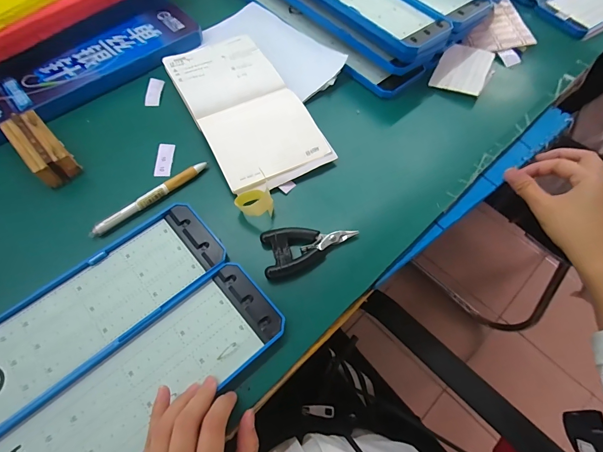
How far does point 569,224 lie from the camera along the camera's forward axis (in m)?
0.336

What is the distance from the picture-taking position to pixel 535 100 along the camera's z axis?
461 millimetres

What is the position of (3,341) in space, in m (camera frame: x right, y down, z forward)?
(-0.257, 0.100, 0.272)

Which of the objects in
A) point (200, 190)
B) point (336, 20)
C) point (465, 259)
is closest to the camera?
point (200, 190)

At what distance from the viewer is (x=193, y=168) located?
36.8 centimetres

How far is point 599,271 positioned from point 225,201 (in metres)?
0.375

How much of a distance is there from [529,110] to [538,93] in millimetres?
48

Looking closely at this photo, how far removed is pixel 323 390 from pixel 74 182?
1.274 feet

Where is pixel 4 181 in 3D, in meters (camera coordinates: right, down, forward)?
(-0.325, -0.049, 0.348)

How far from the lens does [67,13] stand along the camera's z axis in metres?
0.402

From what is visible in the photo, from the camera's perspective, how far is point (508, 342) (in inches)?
43.16

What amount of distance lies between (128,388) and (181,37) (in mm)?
450

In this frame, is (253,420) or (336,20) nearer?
(253,420)

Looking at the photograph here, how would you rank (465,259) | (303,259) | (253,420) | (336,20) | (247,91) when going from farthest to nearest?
(465,259) > (336,20) > (247,91) > (303,259) > (253,420)

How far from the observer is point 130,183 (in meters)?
0.376

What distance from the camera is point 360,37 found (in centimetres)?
46.3

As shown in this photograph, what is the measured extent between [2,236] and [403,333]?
1.546 feet

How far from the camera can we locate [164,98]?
16.86 inches

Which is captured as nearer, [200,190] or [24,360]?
[24,360]

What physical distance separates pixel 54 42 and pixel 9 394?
0.418 meters

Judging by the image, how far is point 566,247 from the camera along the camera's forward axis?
1.126ft

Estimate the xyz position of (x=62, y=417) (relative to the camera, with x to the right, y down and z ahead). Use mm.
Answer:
(-193, 154, 255)

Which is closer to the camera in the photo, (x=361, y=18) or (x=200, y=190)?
(x=200, y=190)
